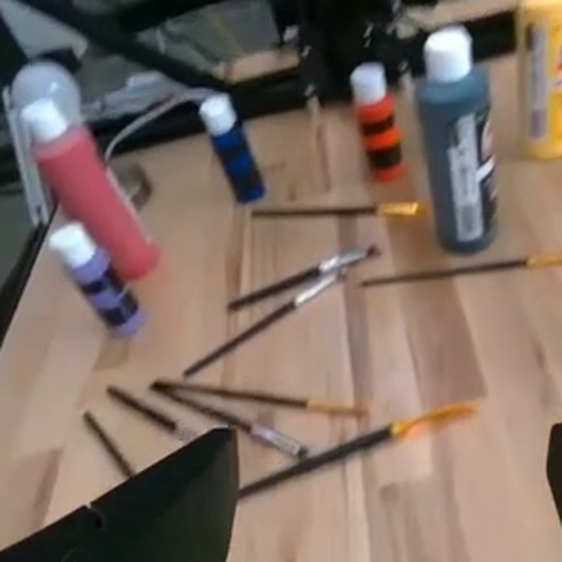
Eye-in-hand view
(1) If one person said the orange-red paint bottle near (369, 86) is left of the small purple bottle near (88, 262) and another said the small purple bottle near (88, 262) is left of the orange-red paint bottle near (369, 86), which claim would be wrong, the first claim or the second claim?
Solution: The first claim.
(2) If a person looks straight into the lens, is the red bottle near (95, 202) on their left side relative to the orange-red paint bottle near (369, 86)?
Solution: No.
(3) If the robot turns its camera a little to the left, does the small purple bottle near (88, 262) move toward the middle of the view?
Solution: Yes.
